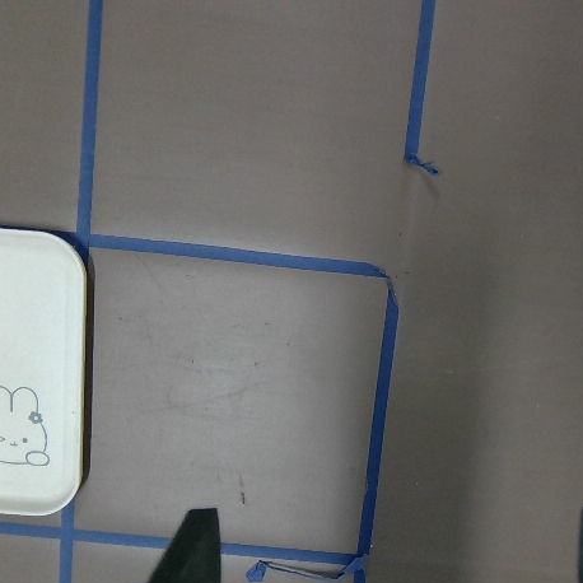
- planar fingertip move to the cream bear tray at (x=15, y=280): Left by 0.275 m and up by 0.047 m.
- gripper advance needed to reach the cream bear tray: 0.295 m.
